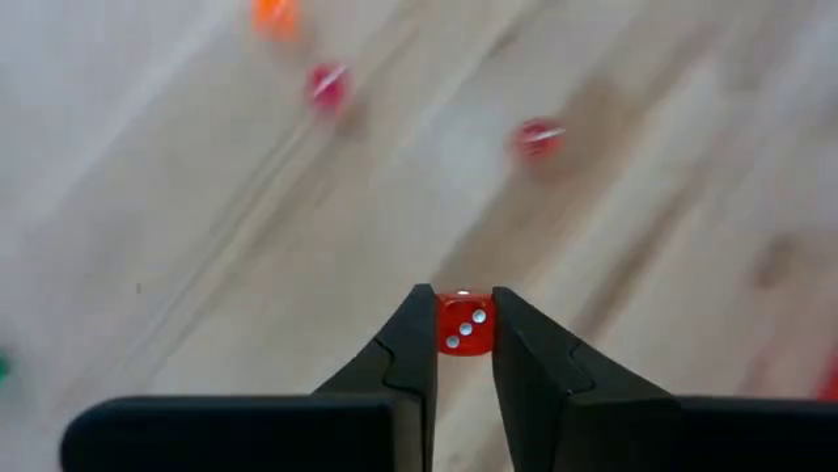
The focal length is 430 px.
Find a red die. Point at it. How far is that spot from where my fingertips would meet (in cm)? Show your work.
Where the fingertips would meet: at (461, 313), depth: about 11.0 cm
Red die: at (466, 310), depth: about 9.8 cm
Ahead = object depth - fingertip depth = 9.8 - 11.0 = -1.2 cm
Right of the fingertips: about 0.0 cm
Down from the fingertips: about -0.3 cm
Straight-line distance = sqrt(ahead^2 + right^2 + down^2) = sqrt((-1.2)^2 + 0.0^2 + (-0.3)^2) = 1.2 cm
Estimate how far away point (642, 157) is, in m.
0.209
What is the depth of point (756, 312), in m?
0.230
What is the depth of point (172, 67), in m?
0.162
